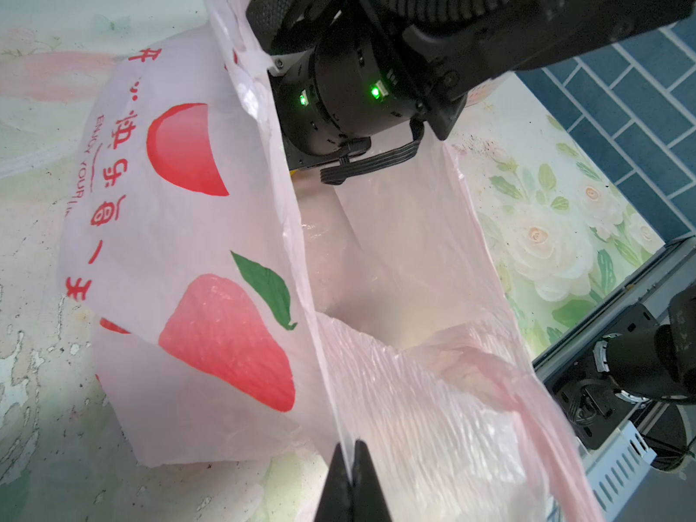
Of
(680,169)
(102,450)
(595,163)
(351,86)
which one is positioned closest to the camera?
(351,86)

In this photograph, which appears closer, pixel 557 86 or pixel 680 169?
pixel 680 169

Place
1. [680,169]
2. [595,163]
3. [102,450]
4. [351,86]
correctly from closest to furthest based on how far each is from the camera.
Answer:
[351,86] → [102,450] → [680,169] → [595,163]

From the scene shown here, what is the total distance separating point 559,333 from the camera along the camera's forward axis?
34.7 centimetres

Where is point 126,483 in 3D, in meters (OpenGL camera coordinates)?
(-0.164, -0.154, -0.208)

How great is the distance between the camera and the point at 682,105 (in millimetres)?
448

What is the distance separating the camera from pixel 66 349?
23.8cm

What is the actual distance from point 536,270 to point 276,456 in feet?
1.199

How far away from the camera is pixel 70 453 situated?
20.9 centimetres

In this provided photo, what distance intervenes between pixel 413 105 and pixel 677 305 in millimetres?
330

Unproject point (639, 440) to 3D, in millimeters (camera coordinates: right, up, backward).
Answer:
(321, -184, -306)

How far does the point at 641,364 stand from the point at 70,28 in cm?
72.7

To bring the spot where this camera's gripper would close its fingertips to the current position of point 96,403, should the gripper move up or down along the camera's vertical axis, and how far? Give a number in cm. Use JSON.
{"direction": "down", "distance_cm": 4.8}

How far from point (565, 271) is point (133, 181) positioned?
47.2cm

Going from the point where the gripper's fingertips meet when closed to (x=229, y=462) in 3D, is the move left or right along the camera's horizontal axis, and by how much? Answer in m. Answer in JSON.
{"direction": "left", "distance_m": 0.095}

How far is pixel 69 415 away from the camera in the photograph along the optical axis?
0.718 ft

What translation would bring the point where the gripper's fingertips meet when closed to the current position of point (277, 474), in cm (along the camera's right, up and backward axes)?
(-5.8, -10.6, -13.6)

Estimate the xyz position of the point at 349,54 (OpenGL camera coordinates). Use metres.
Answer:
(0.001, 0.085, -0.134)

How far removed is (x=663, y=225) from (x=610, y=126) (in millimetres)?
184

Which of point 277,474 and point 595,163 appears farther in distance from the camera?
point 595,163

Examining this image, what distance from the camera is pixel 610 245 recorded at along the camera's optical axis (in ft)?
1.414

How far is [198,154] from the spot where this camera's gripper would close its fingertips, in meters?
0.145

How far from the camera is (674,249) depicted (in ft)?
1.510

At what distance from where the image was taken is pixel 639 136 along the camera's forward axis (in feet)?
1.630

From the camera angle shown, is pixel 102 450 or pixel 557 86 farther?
pixel 557 86

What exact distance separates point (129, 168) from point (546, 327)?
1.376 ft

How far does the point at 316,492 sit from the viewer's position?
0.228 meters
